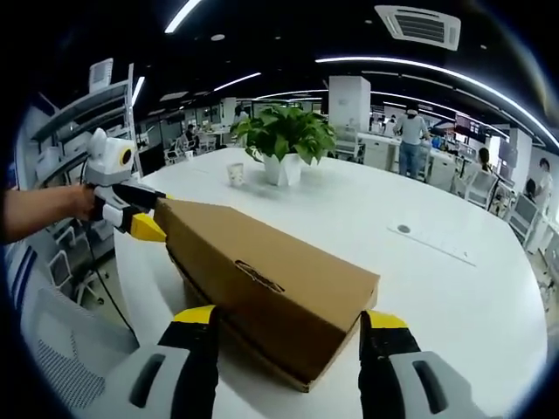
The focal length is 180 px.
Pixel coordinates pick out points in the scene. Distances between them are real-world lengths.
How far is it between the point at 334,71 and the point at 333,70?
74mm

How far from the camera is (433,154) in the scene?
2087mm

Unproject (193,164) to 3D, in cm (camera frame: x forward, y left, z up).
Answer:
(115.8, 68.2, 43.3)

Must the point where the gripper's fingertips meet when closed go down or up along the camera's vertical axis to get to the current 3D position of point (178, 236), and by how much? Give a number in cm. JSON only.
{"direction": "up", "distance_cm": 4.4}

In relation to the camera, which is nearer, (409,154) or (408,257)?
(408,257)

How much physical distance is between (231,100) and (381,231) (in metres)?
7.012

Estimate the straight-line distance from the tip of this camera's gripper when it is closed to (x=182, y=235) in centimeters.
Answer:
12.0

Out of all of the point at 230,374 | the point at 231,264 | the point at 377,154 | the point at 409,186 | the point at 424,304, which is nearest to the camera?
the point at 231,264

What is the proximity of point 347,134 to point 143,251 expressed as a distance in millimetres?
3382

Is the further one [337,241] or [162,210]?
[337,241]

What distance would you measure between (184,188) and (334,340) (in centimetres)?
86.1

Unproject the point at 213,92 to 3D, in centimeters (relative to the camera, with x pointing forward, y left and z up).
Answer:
(502.2, 270.4, 481.2)

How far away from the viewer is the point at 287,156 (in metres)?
0.611

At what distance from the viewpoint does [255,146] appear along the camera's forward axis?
0.614 meters

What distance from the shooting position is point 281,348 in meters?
0.085

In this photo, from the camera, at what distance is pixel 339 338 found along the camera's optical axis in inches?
2.90

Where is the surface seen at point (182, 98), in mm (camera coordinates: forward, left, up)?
(4587, 3711, 4468)

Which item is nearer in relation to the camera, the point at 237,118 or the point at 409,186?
the point at 409,186

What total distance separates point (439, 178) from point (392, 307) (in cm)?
309.2

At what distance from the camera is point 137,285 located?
281 millimetres

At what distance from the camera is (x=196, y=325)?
78 mm

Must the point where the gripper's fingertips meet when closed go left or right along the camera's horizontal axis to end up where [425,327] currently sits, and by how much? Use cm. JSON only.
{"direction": "right", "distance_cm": 21.3}

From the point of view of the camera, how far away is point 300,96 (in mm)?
5253

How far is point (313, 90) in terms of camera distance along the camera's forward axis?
4749 millimetres

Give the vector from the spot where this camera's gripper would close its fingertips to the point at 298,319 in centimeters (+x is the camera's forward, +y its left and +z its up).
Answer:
(-4.5, 0.6, 0.9)

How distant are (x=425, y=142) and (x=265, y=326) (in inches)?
116.81

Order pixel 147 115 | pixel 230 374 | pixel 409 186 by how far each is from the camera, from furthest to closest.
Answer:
pixel 147 115
pixel 409 186
pixel 230 374
